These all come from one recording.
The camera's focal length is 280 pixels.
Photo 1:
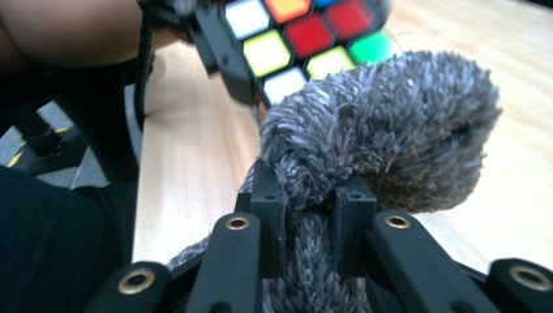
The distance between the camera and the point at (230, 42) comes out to 11.1 cm.
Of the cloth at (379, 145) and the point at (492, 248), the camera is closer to the cloth at (379, 145).
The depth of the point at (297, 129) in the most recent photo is 7.9 cm.
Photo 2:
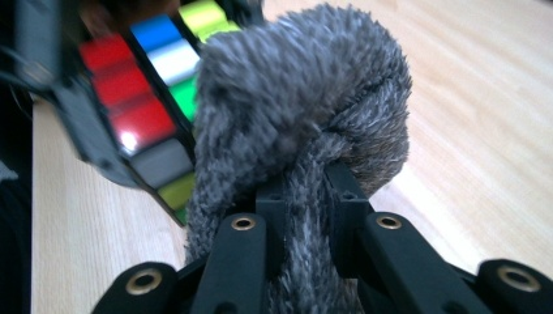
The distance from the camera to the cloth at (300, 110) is 7.5 cm.
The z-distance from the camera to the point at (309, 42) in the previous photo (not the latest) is 11.1 cm.
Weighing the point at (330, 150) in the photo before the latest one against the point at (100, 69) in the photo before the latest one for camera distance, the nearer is the point at (330, 150) in the photo before the latest one.
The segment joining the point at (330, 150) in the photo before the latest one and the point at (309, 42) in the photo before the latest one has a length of 5.4 cm.
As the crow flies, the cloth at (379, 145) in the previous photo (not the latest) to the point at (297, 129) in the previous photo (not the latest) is 2.5 cm.
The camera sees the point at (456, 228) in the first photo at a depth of 19.4 cm.
